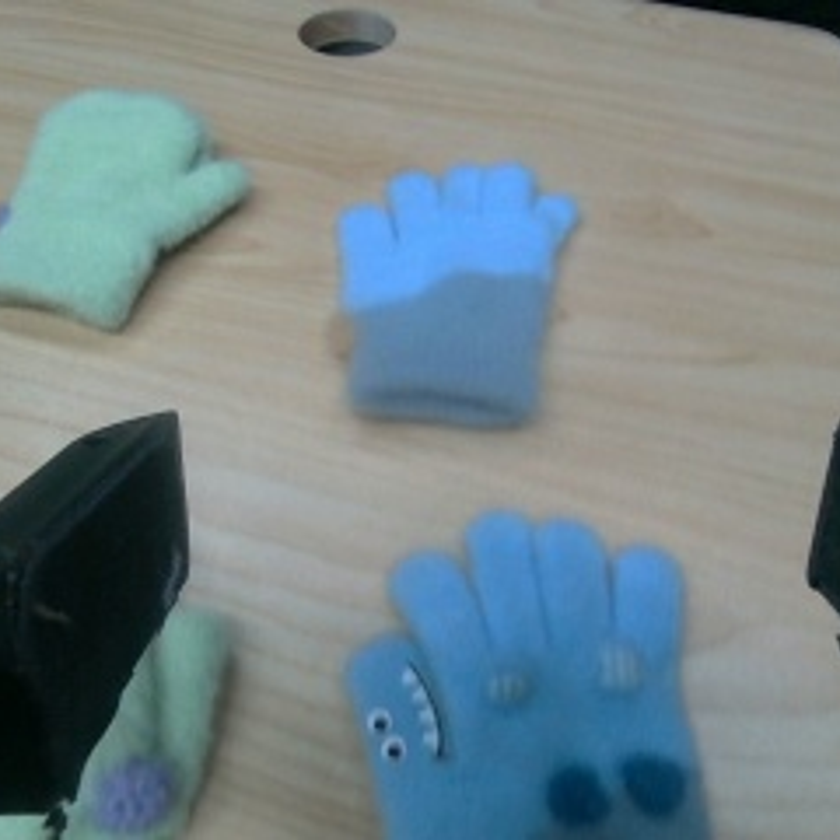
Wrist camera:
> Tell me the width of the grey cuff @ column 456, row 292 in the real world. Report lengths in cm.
5.7 cm
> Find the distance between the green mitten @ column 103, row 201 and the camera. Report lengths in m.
0.270 m
